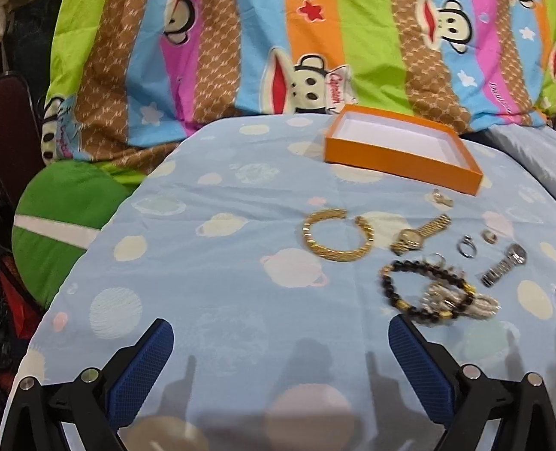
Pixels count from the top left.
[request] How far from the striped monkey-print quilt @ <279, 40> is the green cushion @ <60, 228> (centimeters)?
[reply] 57.1
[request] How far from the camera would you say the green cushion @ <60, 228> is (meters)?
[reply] 0.345
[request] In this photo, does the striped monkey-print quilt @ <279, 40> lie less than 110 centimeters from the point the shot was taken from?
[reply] yes
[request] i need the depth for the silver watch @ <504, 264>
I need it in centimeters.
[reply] 17.2
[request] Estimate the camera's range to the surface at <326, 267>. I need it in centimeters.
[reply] 19.1
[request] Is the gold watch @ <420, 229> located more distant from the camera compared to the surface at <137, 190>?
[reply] no
